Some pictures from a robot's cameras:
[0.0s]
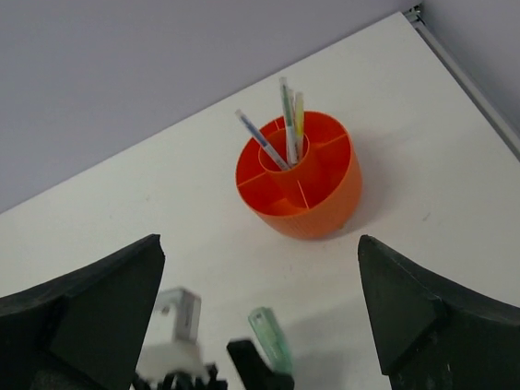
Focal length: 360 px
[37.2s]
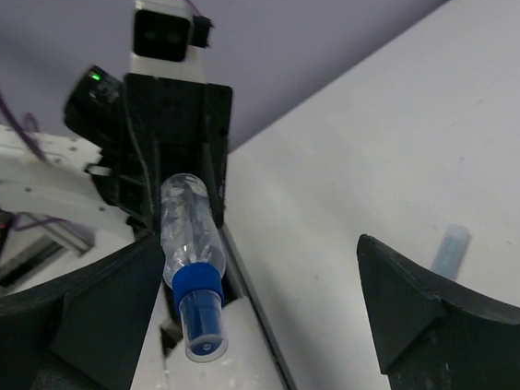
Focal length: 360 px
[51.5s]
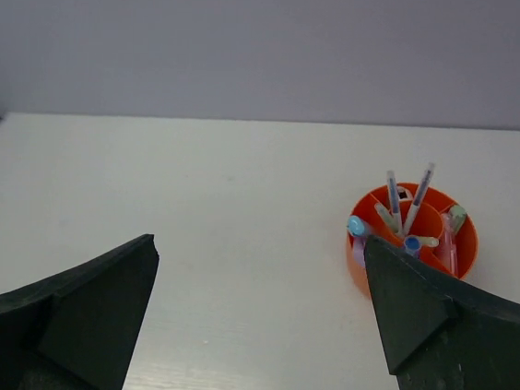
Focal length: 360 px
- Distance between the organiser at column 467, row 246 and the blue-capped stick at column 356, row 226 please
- 13.2 centimeters
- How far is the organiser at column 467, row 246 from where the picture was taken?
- 40.3 centimeters
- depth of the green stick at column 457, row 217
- 40.7 centimeters
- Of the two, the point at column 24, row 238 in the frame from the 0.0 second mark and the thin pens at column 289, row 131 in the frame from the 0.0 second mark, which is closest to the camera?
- the thin pens at column 289, row 131 in the frame from the 0.0 second mark
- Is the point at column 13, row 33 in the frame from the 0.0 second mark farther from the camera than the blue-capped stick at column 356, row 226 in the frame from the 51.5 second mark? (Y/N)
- Y
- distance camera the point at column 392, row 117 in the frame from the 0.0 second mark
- 51.5 centimeters
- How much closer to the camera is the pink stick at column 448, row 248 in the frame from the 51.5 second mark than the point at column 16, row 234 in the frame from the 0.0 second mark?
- 36.6 centimeters
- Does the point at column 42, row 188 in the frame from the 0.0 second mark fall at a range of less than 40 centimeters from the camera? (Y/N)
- N
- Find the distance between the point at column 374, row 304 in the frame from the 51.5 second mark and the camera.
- 13.3 centimeters
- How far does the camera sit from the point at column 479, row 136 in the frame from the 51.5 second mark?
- 59.1 centimeters
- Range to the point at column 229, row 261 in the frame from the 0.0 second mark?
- 51.7 centimeters
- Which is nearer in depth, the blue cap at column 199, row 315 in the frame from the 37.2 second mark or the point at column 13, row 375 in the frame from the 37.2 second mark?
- the point at column 13, row 375 in the frame from the 37.2 second mark
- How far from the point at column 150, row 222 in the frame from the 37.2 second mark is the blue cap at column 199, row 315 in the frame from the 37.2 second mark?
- 9.1 centimeters
